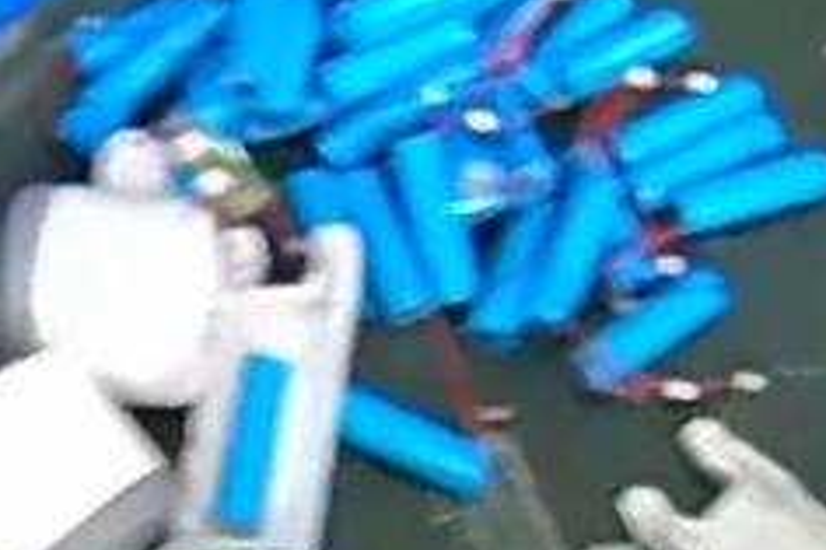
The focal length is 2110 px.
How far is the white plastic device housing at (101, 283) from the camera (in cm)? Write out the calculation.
Edge pixels: (2, 290), (224, 290)
Physical span ~ 6.1 cm
Apparent span = 224 - 2 = 222 px
Depth = focal length * physical span / apparent span = 2110 * 6.1 / 222 = 58.0 cm
